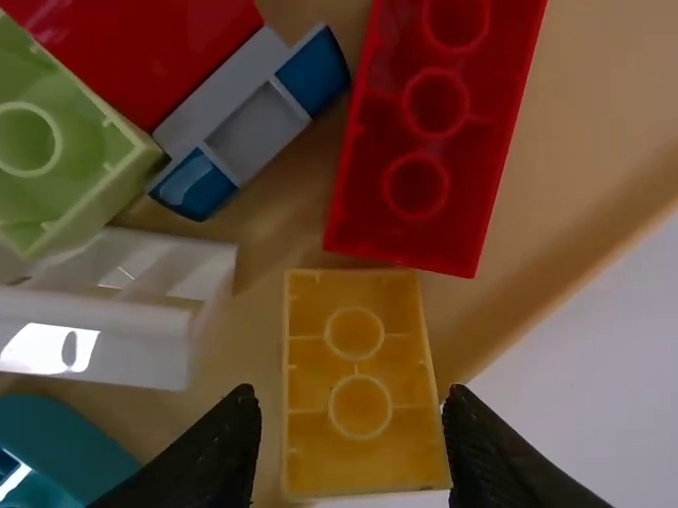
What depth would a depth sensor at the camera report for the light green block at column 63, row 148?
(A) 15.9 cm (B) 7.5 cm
B
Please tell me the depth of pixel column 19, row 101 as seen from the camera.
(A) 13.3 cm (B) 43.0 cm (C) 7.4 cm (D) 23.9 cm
C
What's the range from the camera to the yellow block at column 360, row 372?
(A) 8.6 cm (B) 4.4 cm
A
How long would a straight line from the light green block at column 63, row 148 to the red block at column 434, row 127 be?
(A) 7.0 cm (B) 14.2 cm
A
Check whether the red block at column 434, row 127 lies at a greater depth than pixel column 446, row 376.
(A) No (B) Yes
A
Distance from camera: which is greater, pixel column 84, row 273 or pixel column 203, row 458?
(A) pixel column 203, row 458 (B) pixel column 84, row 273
B
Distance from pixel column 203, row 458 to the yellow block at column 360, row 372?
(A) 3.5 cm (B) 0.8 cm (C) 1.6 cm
A
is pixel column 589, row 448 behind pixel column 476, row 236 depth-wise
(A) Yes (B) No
A
